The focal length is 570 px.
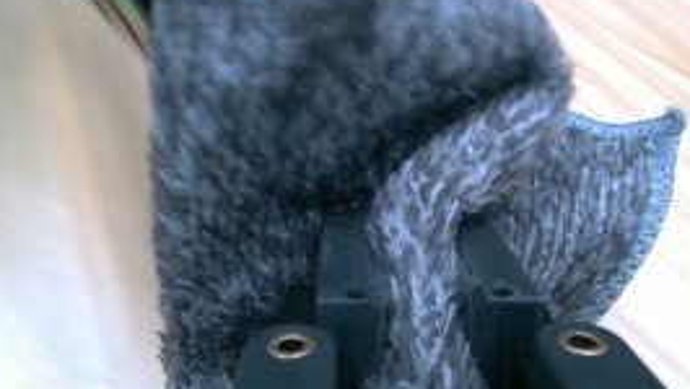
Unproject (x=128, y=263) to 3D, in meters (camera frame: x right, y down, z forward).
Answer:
(-0.073, 0.023, 0.190)

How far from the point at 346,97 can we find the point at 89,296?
0.436 ft

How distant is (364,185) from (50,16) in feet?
0.804

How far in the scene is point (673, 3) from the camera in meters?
0.295

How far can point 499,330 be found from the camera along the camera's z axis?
72 millimetres

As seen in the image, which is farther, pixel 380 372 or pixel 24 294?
pixel 24 294

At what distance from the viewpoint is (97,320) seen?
0.580ft

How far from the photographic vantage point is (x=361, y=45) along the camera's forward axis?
0.286 feet

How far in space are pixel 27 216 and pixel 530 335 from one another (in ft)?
0.616

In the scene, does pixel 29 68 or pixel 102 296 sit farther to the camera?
pixel 29 68

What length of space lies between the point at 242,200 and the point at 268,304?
0.060 feet

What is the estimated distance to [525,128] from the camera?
92mm

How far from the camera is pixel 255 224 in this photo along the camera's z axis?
91 mm

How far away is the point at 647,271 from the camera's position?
0.632 ft

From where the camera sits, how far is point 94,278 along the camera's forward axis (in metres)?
0.186

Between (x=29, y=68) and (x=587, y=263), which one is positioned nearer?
(x=587, y=263)

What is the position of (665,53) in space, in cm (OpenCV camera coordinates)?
(15.5, -6.8, 26.9)

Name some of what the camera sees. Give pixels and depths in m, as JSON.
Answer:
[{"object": "grey cloth", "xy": [354, 107], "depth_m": 0.089}]
